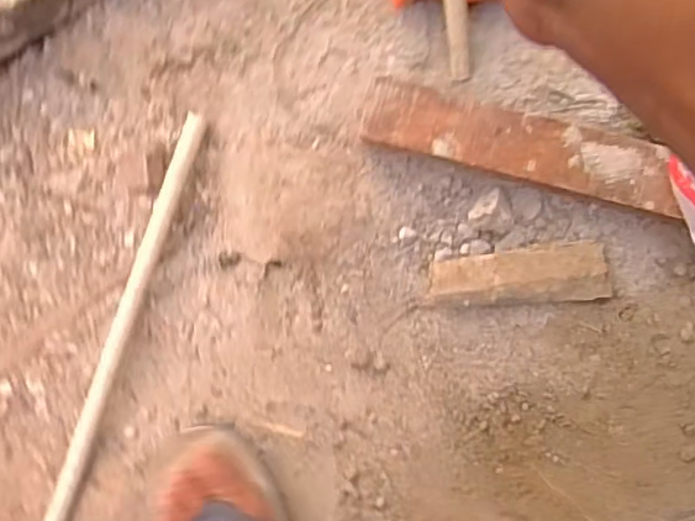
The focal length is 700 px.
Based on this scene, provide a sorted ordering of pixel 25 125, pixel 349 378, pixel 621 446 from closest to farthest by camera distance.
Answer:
pixel 621 446
pixel 349 378
pixel 25 125

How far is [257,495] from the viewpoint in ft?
1.92

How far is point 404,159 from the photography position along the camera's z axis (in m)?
0.59

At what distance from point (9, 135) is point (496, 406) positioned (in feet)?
1.61

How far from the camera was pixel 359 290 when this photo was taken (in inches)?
23.60

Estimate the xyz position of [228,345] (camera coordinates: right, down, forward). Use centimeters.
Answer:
(-9.8, 7.5, 62.8)

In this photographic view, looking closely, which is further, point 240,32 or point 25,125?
point 25,125

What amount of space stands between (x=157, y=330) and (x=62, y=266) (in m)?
0.10

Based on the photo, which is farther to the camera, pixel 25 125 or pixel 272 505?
pixel 25 125

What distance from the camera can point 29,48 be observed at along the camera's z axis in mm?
678

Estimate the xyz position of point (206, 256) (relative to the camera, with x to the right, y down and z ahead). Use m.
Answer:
(-0.116, -0.002, 0.632)

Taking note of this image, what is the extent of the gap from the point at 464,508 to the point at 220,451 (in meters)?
0.21

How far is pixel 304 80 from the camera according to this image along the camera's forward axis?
599 mm

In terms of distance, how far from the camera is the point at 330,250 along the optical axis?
593 millimetres

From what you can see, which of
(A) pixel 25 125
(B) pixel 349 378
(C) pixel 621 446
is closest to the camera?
(C) pixel 621 446

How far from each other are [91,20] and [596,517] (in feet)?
1.95

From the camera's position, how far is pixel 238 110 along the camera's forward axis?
615 millimetres

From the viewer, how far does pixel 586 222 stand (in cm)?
55.5

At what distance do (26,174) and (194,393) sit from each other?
9.66 inches

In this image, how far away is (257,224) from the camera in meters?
0.61

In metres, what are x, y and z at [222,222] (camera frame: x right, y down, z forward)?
(-0.102, -0.030, 0.629)

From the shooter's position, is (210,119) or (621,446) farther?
(210,119)

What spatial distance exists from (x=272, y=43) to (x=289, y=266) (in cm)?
18.5
